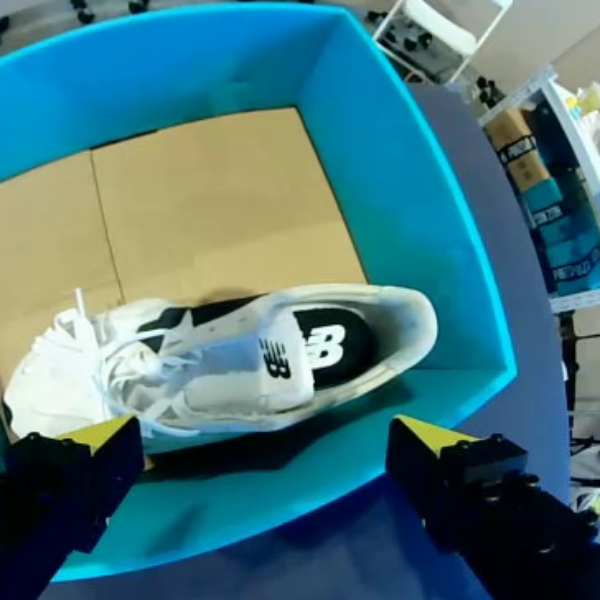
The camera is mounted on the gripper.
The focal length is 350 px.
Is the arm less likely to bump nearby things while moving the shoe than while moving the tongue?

no

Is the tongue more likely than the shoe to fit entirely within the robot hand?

yes

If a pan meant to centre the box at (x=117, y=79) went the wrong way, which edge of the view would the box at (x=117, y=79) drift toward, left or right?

left

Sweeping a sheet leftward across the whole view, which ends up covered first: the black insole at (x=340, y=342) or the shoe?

the black insole

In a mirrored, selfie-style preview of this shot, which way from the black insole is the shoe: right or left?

right

